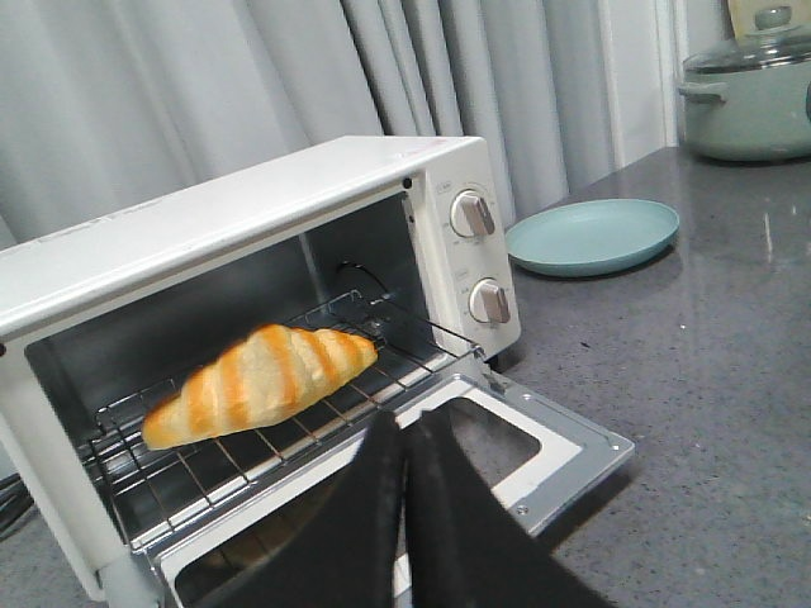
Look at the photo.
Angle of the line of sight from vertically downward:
66°
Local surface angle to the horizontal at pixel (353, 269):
90°
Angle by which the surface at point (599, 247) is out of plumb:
90°
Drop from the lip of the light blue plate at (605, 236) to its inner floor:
2.1 cm
